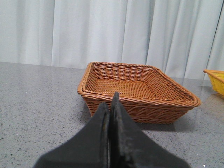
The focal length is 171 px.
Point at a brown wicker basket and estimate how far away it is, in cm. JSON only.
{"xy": [138, 91], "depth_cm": 51.9}
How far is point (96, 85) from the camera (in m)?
0.523
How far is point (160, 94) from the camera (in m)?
0.471
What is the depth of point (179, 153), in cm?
27.7
